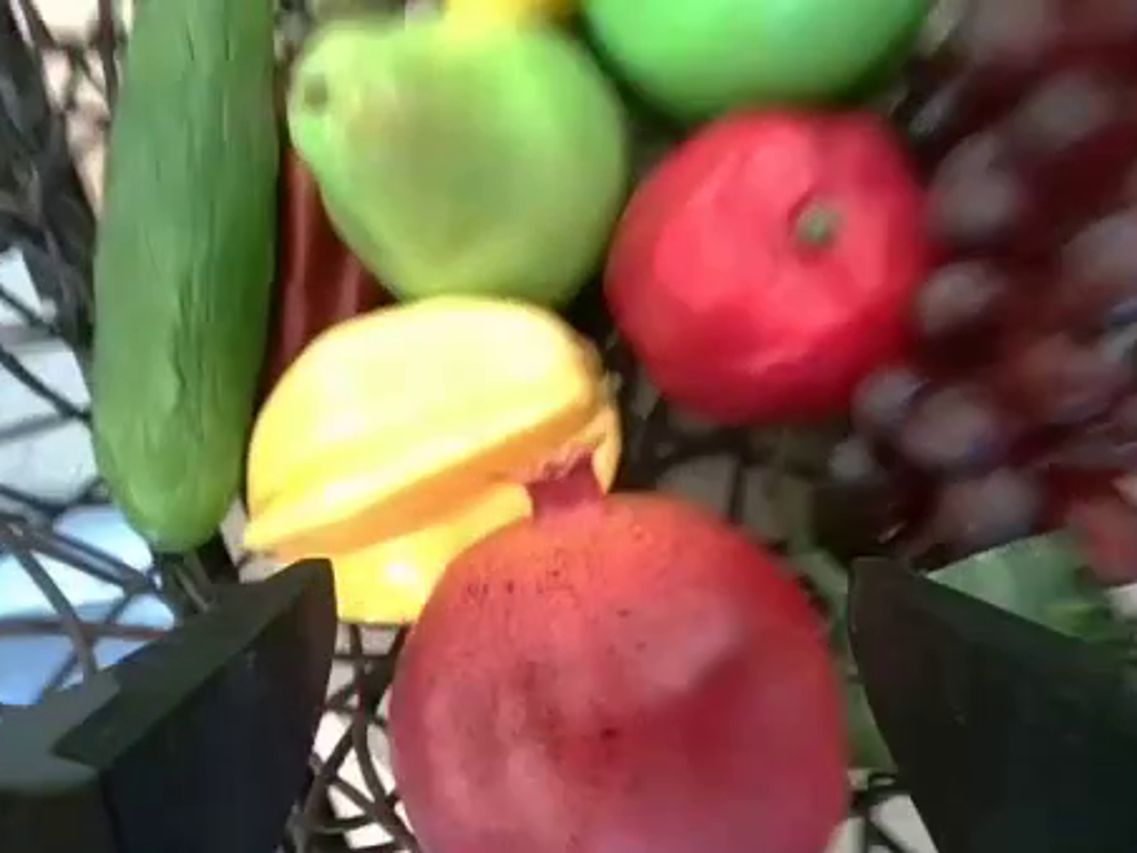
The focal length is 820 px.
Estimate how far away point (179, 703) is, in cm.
6.5
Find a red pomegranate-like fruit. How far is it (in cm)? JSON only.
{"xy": [617, 693], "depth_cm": 11.0}
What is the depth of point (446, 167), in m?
0.16
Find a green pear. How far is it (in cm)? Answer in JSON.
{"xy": [464, 152], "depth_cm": 16.2}
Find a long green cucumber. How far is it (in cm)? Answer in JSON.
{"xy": [187, 252], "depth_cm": 18.9}
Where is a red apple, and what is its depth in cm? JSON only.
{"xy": [765, 252], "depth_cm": 14.9}
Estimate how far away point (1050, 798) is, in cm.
7.2
